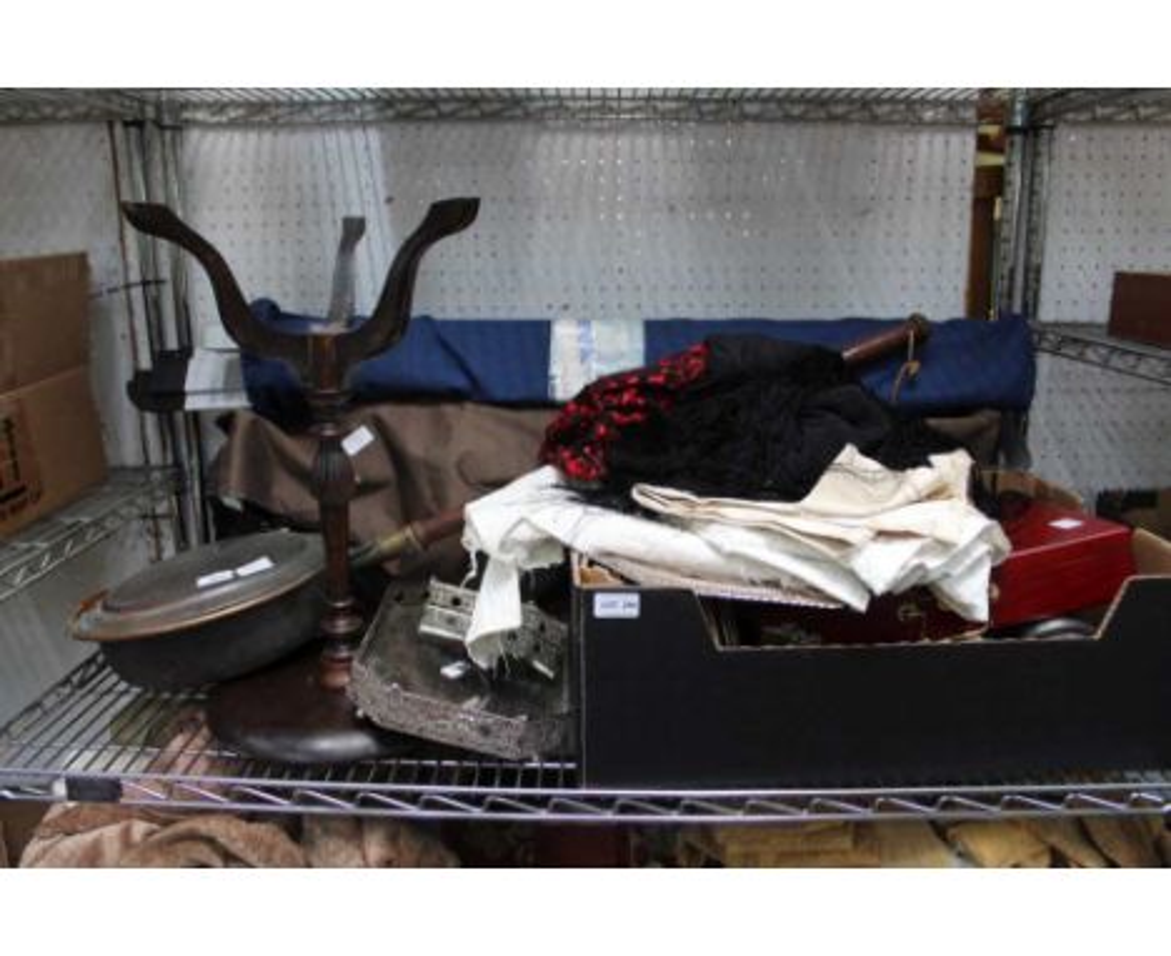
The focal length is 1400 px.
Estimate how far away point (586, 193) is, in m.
1.98
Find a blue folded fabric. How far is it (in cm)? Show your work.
Position in the image: (529, 359)
Endpoints: (243, 366), (1032, 359)
Span in pixels = √((1032 - 243)² + (366 - 359)²) = 789 px
Real span ≈ 105.2 cm
Depth = focal length × real span / span in pixels = 1400 × 105.2 / 789 = 186.7 cm
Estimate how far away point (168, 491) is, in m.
2.01
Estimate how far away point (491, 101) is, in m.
1.95
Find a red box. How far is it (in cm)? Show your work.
Position in the image: (1059, 564)
Endpoints: (994, 594), (1132, 531)
Span in pixels = √((1132 - 994)² + (594 - 531)²) = 152 px
Real span ≈ 16.5 cm
Depth = focal length × real span / span in pixels = 1400 × 16.5 / 152 = 152.0 cm
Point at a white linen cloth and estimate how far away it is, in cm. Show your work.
Position in the image: (749, 536)
Endpoints: (469, 546), (999, 531)
Span in pixels = √((999 - 469)² + (546 - 531)²) = 530 px
Real span ≈ 54.8 cm
Depth = focal length × real span / span in pixels = 1400 × 54.8 / 530 = 144.8 cm
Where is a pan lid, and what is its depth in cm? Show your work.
Position in the image: (201, 586)
Endpoints: (71, 629), (321, 546)
Span in pixels = √((321 - 71)² + (629 - 546)²) = 263 px
Real span ≈ 30.1 cm
Depth = focal length × real span / span in pixels = 1400 × 30.1 / 263 = 160.2 cm
